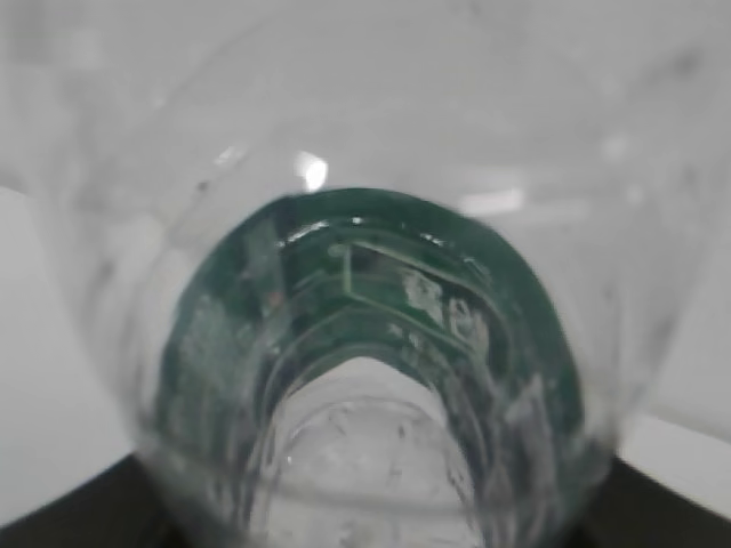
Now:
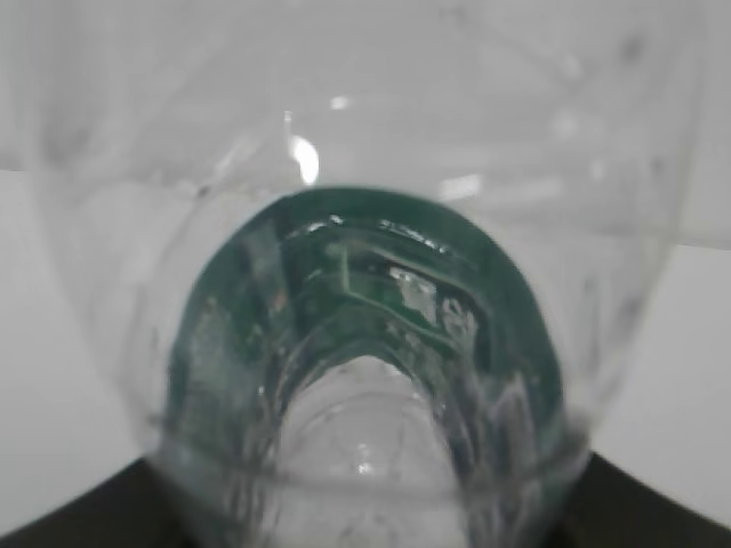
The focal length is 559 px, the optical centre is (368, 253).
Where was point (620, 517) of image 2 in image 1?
on the gripper
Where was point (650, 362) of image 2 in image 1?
out of view
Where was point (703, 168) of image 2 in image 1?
out of view
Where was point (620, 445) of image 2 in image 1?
out of view
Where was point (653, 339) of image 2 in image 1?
out of view
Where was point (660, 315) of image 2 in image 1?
out of view
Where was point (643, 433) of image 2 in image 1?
out of view
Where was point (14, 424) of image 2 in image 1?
hidden
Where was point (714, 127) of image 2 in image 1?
out of view
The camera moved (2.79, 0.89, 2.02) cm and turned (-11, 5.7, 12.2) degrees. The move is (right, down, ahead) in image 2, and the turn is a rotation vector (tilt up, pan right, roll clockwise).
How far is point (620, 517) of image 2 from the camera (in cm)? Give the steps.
In image 1: it moves with the camera, so can't triangulate
Estimated depth ≈ 6.3 cm
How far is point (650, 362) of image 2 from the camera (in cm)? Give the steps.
In image 1: out of view, so can't triangulate
Estimated depth ≈ 30.8 cm
